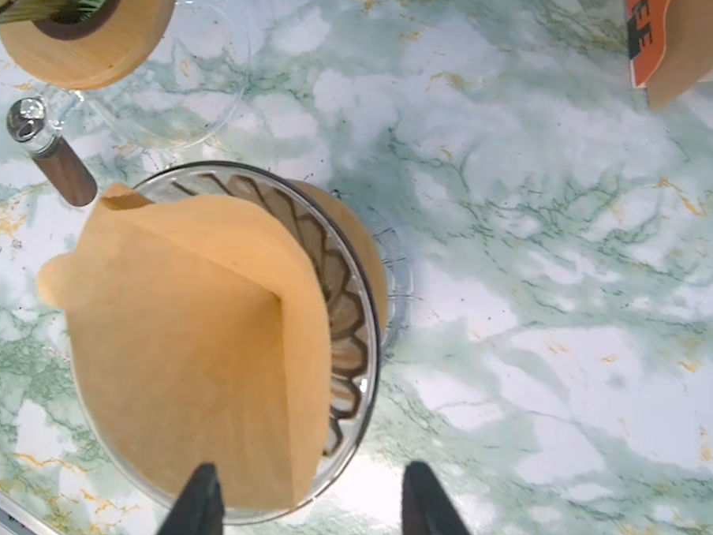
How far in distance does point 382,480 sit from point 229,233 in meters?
0.210

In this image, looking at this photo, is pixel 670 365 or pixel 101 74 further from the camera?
pixel 670 365

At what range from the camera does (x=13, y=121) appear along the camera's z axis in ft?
0.831

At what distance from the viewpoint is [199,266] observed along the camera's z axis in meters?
0.211

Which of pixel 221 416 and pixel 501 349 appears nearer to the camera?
pixel 221 416

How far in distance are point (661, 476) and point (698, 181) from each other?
15.0 centimetres

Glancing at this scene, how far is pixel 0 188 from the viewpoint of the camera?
38.1 cm

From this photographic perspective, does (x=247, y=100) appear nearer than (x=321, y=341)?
No

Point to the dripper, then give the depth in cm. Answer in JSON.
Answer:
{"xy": [353, 303], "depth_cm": 16.7}

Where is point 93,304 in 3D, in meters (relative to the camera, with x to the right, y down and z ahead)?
(-0.091, 0.012, 0.178)

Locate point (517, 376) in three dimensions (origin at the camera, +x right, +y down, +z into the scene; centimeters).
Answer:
(9.1, 5.6, 32.5)

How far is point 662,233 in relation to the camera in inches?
12.11

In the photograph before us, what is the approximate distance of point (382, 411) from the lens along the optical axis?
339 mm

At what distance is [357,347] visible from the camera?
0.552 ft

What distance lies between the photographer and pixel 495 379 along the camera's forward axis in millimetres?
327

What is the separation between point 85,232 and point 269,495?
0.323ft

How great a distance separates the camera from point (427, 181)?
0.326 meters

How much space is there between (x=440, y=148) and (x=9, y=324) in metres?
0.337
